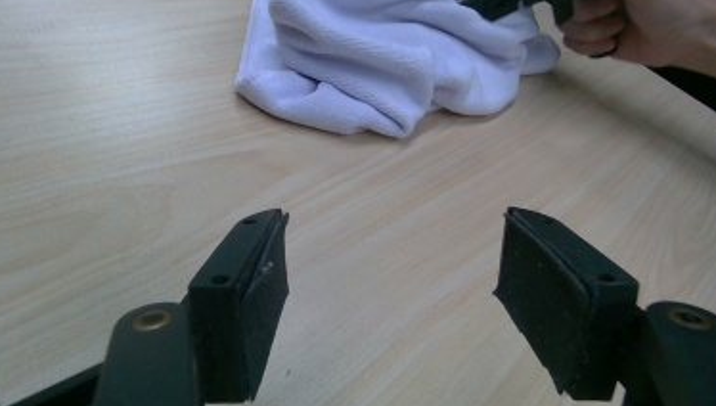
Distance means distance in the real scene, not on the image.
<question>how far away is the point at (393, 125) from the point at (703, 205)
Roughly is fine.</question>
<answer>27 centimetres</answer>
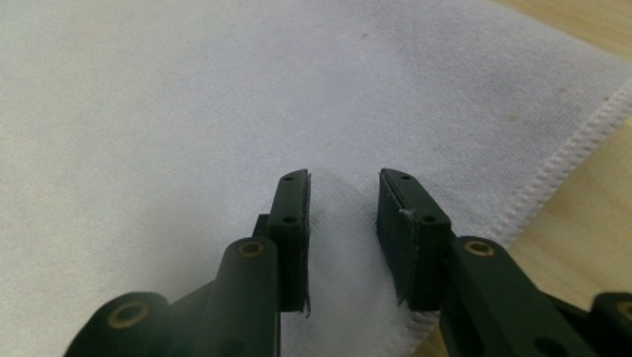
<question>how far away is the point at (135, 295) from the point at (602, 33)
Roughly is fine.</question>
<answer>19 centimetres</answer>
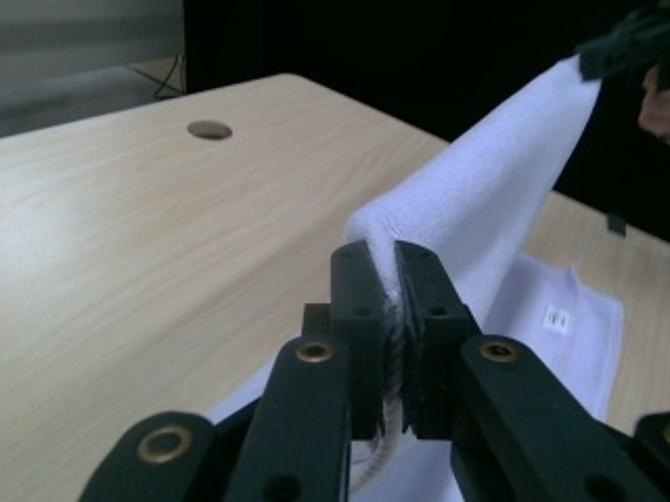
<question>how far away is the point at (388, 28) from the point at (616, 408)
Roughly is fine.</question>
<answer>97 centimetres</answer>
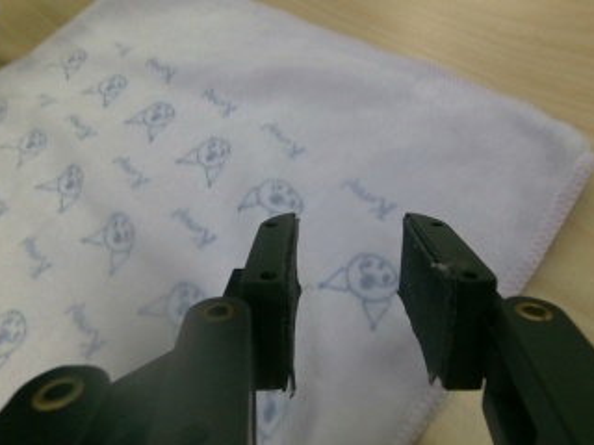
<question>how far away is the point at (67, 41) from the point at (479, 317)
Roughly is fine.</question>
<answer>35 centimetres</answer>
